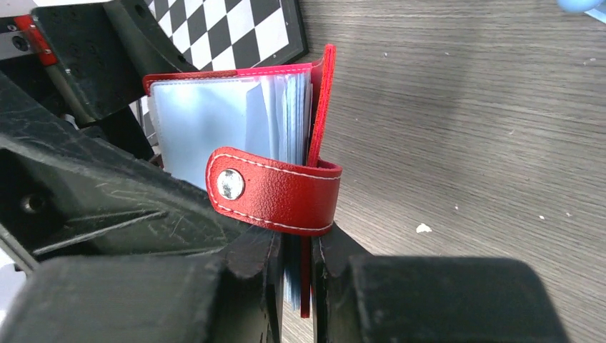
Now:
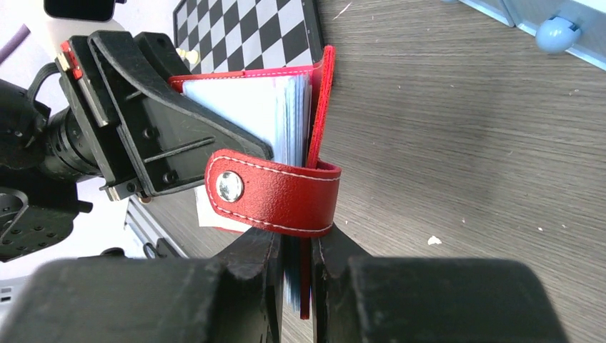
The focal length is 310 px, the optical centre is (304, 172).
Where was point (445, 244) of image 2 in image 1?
[435, 232]
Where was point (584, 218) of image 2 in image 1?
[591, 206]
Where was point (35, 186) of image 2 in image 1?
out of view
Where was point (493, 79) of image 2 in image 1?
[495, 46]
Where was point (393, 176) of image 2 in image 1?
[378, 157]
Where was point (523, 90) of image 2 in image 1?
[529, 59]
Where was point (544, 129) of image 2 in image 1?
[552, 105]
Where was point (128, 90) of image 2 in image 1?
moved
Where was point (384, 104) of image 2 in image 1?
[368, 75]
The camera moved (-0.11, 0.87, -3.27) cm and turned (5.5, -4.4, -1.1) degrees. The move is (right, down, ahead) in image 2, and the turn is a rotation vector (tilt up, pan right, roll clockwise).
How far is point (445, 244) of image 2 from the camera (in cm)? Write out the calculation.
Same point in image 1: (435, 232)
Lens distortion: small
With the camera's turn undone = (435, 232) rotated by (-5.5, 4.4, 1.1) degrees = (466, 269)
Disparity in y = 269 − 244 = 25 px
Pixels from centre = 269 − 172 = 97 px
Depth = (focal length × move down − pixels from centre × move ahead) / disparity = (310 × 0.87 − 97 × (-3.27)) / 25 = (269.7 − (-317.19)) / 25 = 586.89 / 25 = 23.5 cm
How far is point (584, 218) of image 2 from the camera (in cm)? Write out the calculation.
Same point in image 1: (591, 206)
Lens distortion: small
With the camera's turn undone = (591, 206) rotated by (-5.5, 4.4, 1.1) degrees = (643, 247)
Disparity in x = 643 − 584 = 59 px
Pixels from centre = 643 − 304 = 339 px
Depth = (focal length × move right − pixels from centre × move ahead) / disparity = (310 × (-0.11) − 339 × (-3.27)) / 59 = (-34.1 − (-1108.53)) / 59 = 1074.43 / 59 = 18.2 cm
